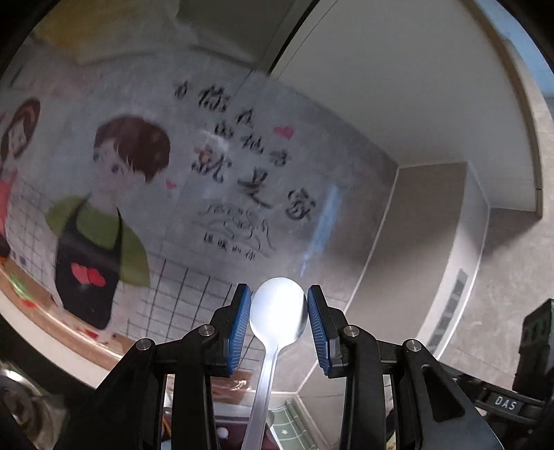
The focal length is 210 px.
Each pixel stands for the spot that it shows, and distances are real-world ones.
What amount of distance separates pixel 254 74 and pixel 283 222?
0.290 m

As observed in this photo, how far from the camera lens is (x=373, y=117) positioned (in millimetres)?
331

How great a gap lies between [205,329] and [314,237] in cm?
33.6

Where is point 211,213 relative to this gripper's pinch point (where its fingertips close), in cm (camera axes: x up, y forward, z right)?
(6.8, 20.2, -10.8)

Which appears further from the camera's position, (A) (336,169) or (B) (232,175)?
(A) (336,169)

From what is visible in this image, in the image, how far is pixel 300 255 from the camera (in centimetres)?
39.2

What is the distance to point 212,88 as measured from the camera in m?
0.298

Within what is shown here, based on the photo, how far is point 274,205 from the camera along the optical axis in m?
0.363

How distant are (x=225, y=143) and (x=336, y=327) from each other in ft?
1.069

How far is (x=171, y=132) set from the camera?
291 millimetres

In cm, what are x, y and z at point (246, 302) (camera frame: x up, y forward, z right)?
(-3.6, 10.6, -1.7)

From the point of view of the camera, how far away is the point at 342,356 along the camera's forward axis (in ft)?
0.220

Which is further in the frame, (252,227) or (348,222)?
(348,222)

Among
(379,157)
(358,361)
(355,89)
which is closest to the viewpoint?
(358,361)

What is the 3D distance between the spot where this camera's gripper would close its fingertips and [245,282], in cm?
24.8

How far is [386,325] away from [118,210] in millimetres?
516

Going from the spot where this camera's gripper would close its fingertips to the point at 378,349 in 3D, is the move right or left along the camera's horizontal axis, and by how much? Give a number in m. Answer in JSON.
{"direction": "right", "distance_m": 0.037}

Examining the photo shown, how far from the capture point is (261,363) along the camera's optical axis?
403 mm

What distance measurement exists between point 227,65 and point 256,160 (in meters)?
0.205

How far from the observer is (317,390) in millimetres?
397

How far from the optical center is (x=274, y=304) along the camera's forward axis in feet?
0.370

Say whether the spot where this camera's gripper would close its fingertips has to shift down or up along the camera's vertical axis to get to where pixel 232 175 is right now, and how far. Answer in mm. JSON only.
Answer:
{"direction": "up", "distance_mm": 131}

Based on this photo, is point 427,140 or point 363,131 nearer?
point 427,140

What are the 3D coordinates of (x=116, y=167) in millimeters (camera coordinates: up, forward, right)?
(111, 268, -269)

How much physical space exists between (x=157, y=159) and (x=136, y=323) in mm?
299

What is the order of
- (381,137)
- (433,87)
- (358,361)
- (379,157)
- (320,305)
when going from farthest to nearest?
(379,157)
(381,137)
(433,87)
(320,305)
(358,361)

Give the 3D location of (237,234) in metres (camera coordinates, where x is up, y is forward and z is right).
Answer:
(0.000, 0.351, -0.067)
